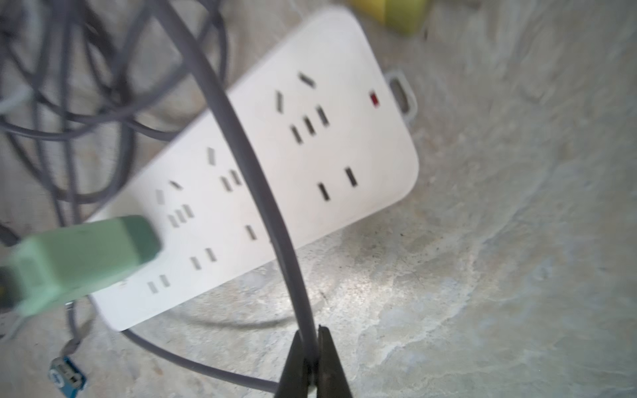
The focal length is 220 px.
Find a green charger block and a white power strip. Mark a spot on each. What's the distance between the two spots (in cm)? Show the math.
Green charger block: pixel (65, 263), depth ≈ 9.7 cm
White power strip: pixel (319, 113), depth ≈ 8.8 cm
Offset across the image ≈ 12.4 cm
Depth offset = 9.7 - 8.8 = 0.9 cm
Total distance = √(offset across the image² + depth offset²) = √(12.4² + 0.9²) = 12.4 cm
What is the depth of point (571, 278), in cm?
10.0
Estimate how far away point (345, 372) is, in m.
0.147
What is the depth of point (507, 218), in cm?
10.2
